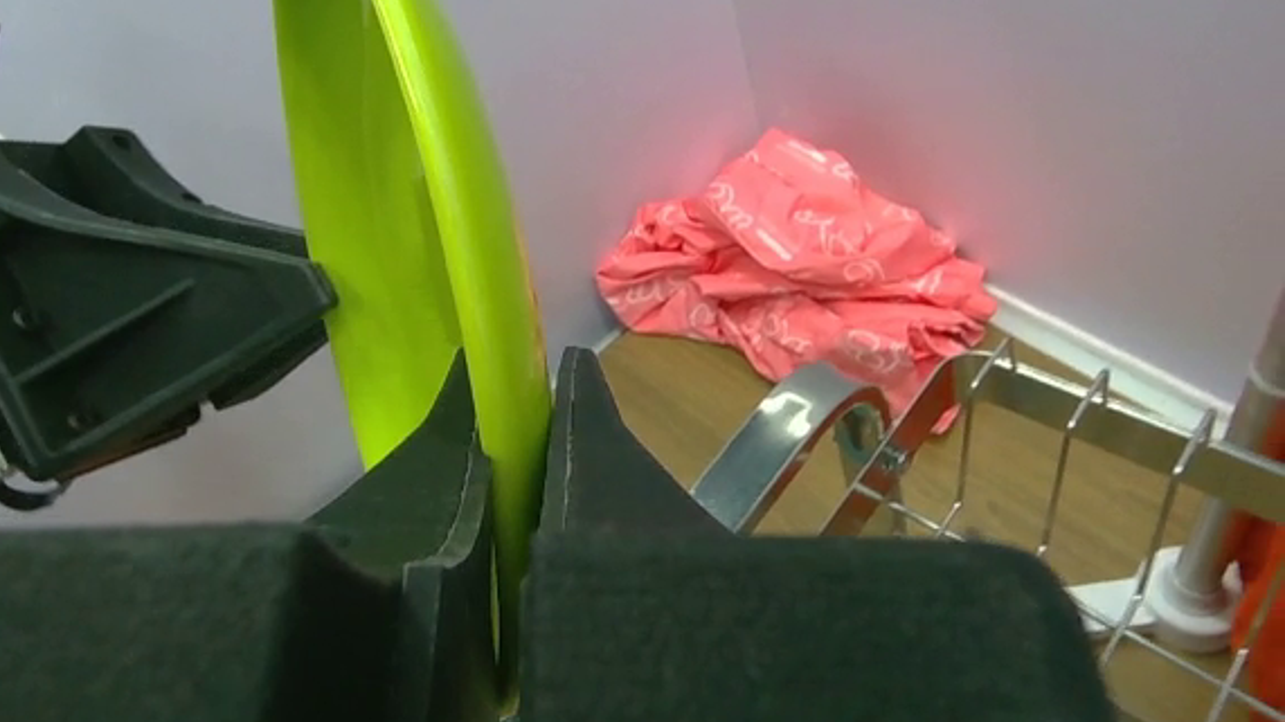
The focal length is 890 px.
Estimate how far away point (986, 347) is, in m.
0.739
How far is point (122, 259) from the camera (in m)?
0.212
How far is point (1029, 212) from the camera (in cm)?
69.6
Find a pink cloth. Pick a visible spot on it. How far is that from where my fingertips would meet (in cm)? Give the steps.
Where the fingertips would meet: at (534, 369), depth: about 14.9 cm
Pink cloth: at (786, 264), depth: about 72.5 cm
Forward = object depth - fingertip depth = 72.5 - 14.9 = 57.6 cm
Right of the fingertips: about 18.3 cm
Down from the fingertips: about -1.0 cm
Straight-line distance = sqrt(forward^2 + right^2 + down^2) = sqrt(57.6^2 + 18.3^2 + (-1.0)^2) = 60.4 cm
